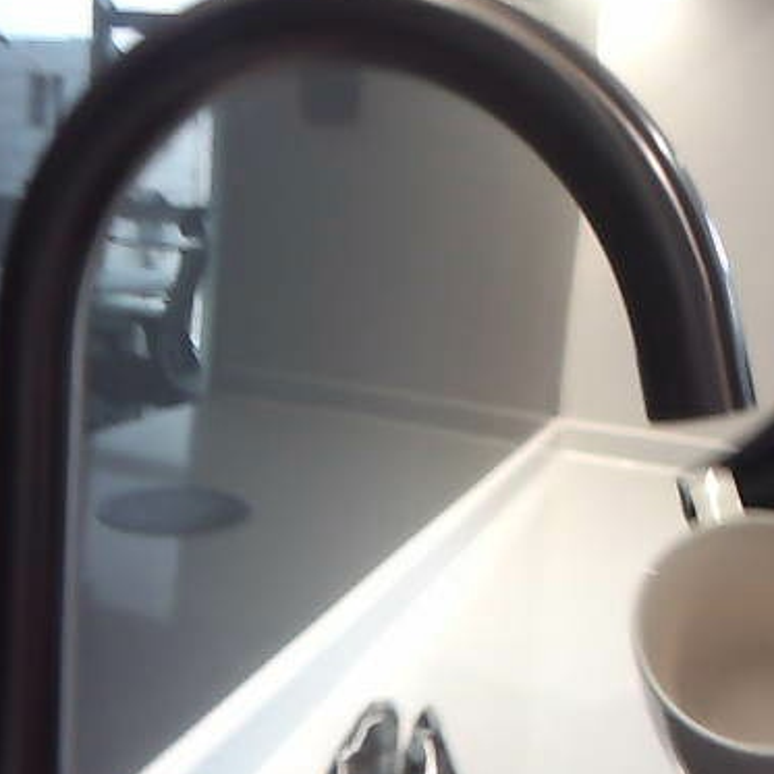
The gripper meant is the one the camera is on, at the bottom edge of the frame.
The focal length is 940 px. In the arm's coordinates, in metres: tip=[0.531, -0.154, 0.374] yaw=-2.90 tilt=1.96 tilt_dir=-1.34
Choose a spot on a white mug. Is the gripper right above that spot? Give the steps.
White mug: at (764, 627)
Spot straight below the gripper: below the picture
Offset right in the picture ≈ 0.111 m
Offset up in the picture ≈ 0.245 m
Picture right, in the arm's axes = (cos(yaw), sin(yaw)) = (cos(-2.90), sin(-2.90)) = (-0.971, -0.239)
Picture up, in the arm's axes = (-sin(yaw), cos(yaw)) = (0.239, -0.971)
Move = offset right * picture right + offset up * picture up = 0.111 * (-0.971, -0.239) + 0.245 * (0.239, -0.971) = (-0.049, -0.264) m
Goal = tip + move = (0.531, -0.154) + (-0.049, -0.264) = (0.482, -0.418) m
Distance to move = sqrt((-0.049)^2 + (-0.264)^2) = 0.269 m
Lined up (within 0.02 m)? 0.269 >= 0.02, so no
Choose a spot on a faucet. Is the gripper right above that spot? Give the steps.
Faucet: at (428, 19)
Spot straight below the gripper: below the picture
Offset right in the picture ≈ -0.006 m
Offset up in the picture ≈ 0.123 m
Picture right, in the arm's axes = (cos(yaw), sin(yaw)) = (cos(-2.90), sin(-2.90)) = (-0.971, -0.239)
Picture up, in the arm's axes = (-sin(yaw), cos(yaw)) = (0.239, -0.971)
Move = offset right * picture right + offset up * picture up = -0.006 * (-0.971, -0.239) + 0.123 * (0.239, -0.971) = (0.035, -0.118) m
Goal = tip + move = (0.531, -0.154) + (0.035, -0.118) = (0.566, -0.272) m
Distance to move = sqrt(0.035^2 + (-0.118)^2) = 0.123 m
Lined up (within 0.02 m)? 0.123 >= 0.02, so no
